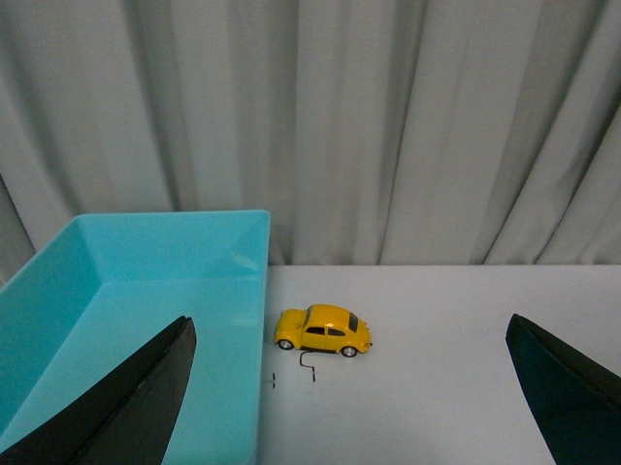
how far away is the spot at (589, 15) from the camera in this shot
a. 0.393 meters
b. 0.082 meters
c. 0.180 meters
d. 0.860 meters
a.
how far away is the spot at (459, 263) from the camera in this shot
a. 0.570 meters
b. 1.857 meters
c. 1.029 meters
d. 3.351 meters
a.
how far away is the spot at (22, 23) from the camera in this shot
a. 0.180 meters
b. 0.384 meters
b.
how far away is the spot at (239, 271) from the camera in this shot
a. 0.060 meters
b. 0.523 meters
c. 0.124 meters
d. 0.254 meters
b.
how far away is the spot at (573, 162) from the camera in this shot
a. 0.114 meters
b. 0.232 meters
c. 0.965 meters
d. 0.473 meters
d.
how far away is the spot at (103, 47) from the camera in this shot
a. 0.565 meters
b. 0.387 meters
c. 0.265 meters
b.
